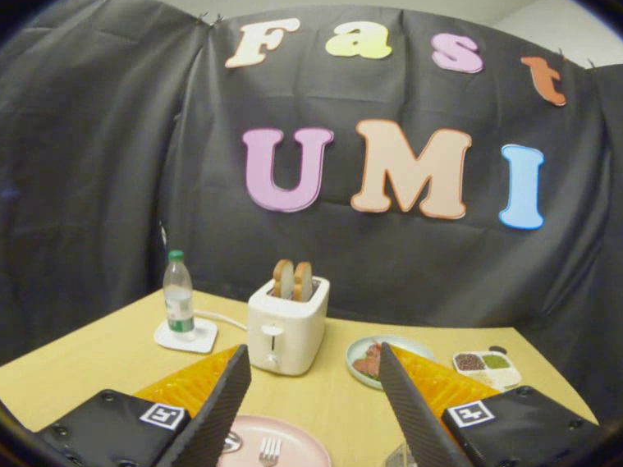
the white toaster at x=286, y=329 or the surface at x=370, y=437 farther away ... The white toaster at x=286, y=329
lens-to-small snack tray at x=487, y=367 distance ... 43.6 cm
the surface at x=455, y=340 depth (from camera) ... 60.3 cm
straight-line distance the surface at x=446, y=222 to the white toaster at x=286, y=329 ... 56.0 cm
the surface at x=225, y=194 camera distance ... 86.7 cm
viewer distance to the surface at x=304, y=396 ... 39.2 cm
